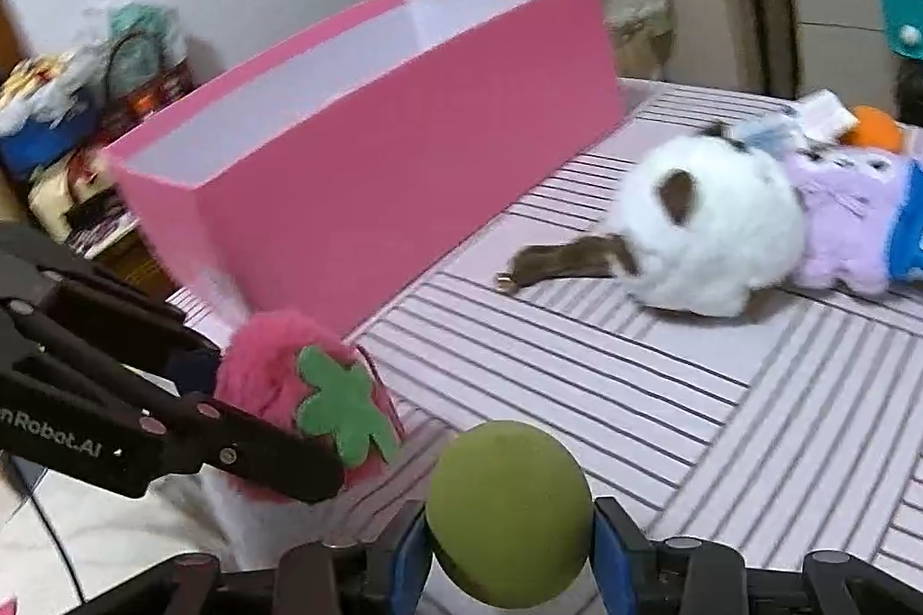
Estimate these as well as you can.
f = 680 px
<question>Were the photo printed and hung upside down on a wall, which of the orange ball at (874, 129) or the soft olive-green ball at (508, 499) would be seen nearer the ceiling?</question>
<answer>The soft olive-green ball</answer>
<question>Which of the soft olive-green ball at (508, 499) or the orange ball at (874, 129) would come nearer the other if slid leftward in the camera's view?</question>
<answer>The orange ball</answer>
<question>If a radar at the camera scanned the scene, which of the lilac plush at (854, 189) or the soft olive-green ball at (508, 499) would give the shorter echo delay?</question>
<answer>The soft olive-green ball</answer>
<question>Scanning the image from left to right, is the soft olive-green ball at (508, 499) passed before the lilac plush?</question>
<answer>Yes</answer>
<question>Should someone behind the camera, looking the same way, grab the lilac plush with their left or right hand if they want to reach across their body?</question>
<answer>Left</answer>
